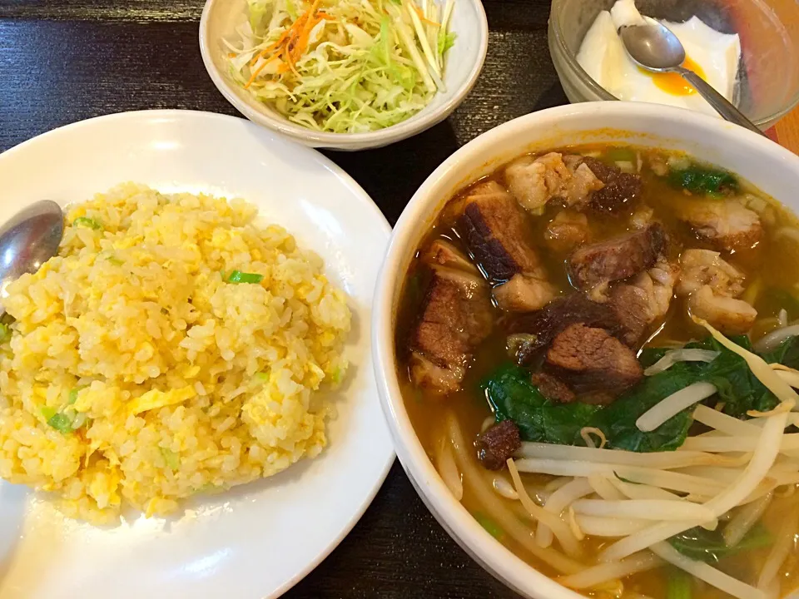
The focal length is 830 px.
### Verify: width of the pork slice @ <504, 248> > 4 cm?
no

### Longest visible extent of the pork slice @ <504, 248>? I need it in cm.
5.2 cm

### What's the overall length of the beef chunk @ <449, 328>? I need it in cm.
5.1 cm

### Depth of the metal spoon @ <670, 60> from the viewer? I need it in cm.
42.5 cm

